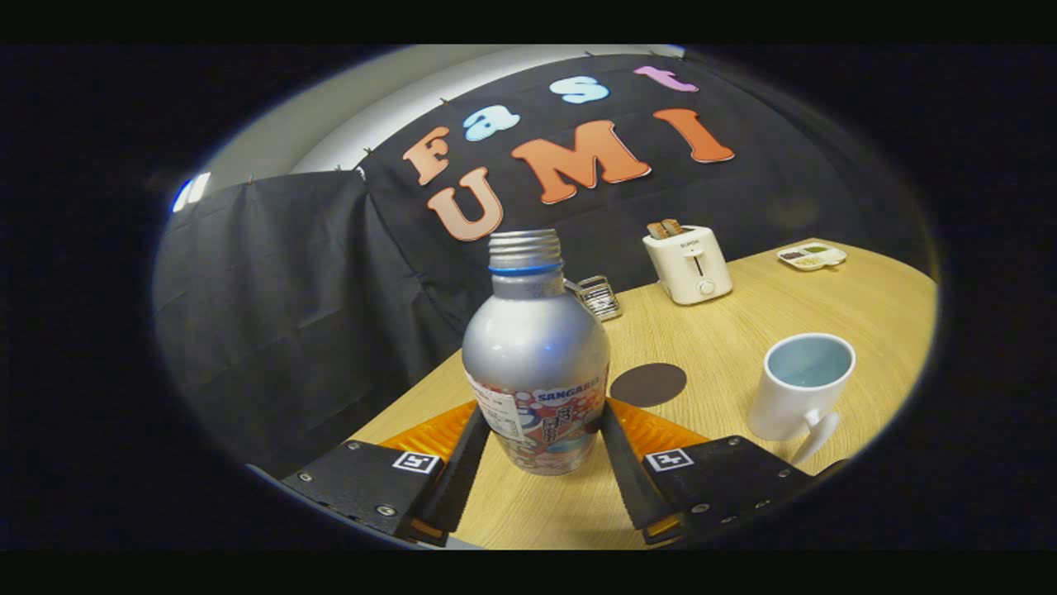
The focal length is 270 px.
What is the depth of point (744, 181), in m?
0.560
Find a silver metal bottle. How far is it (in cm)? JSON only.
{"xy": [535, 355], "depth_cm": 9.6}
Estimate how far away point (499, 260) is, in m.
0.101
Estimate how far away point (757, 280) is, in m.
0.420
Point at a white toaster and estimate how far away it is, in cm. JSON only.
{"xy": [689, 264], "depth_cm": 46.2}
